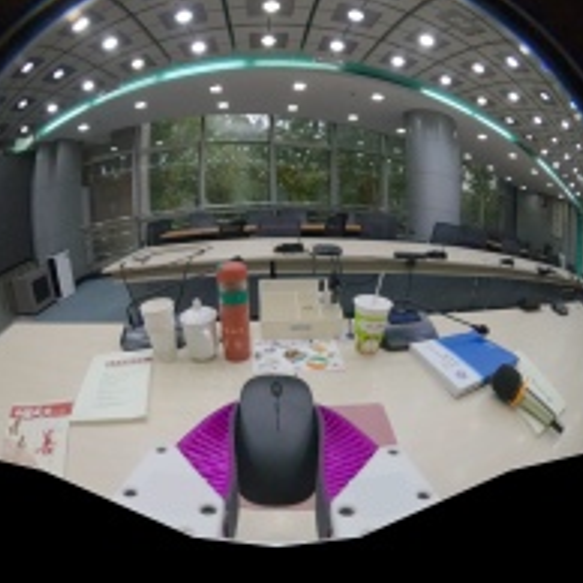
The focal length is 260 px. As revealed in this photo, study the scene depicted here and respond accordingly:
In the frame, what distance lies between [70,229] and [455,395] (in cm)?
557.9

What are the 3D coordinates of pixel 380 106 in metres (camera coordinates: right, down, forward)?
(1.580, -3.236, 3.503)

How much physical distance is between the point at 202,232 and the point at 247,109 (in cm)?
259.3

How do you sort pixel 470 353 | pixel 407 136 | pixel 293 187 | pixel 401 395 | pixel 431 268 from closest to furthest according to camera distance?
pixel 401 395 → pixel 470 353 → pixel 431 268 → pixel 407 136 → pixel 293 187

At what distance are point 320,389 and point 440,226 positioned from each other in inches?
144.49

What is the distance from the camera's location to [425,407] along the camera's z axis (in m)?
0.431

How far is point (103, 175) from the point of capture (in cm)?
388.6

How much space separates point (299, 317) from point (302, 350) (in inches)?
4.01

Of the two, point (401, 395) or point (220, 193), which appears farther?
point (220, 193)

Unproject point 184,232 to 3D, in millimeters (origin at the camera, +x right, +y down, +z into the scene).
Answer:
(-1503, -855, 3472)

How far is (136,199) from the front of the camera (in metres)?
4.276

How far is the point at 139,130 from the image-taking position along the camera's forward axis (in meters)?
3.766

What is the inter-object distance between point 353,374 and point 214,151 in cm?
516.6

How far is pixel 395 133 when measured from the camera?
15.546ft

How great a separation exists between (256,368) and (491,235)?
8149mm

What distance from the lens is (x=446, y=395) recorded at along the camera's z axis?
1.499 feet

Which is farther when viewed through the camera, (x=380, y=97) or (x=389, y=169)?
(x=389, y=169)

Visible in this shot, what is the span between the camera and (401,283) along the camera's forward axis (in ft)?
9.590

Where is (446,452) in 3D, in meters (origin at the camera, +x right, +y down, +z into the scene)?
(0.265, 0.260, 0.316)

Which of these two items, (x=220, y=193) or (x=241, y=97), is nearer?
(x=241, y=97)

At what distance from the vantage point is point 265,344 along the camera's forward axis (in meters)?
0.669

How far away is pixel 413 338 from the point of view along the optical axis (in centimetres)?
65.0

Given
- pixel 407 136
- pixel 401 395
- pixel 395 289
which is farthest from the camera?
pixel 407 136
